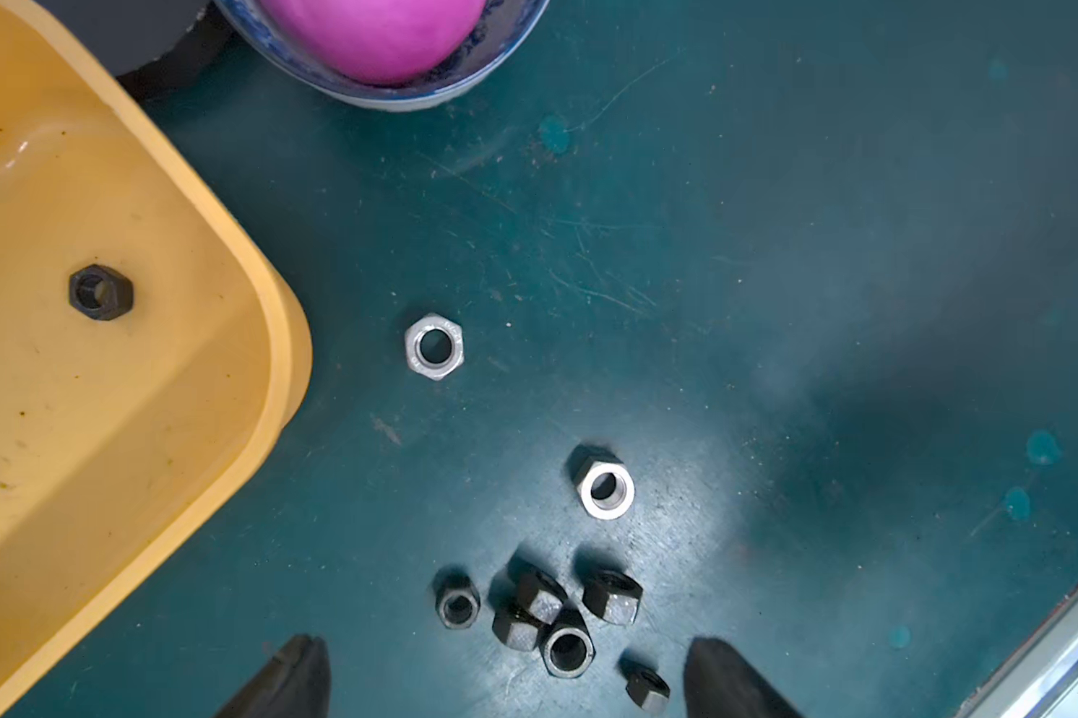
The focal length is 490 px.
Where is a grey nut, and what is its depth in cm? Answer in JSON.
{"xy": [613, 593], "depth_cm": 20.2}
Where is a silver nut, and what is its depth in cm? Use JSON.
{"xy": [436, 370], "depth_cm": 19.7}
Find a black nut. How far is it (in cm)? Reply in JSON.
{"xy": [98, 289], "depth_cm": 18.8}
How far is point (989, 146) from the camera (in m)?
0.222
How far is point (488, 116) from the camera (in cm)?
20.0
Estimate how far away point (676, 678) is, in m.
0.233
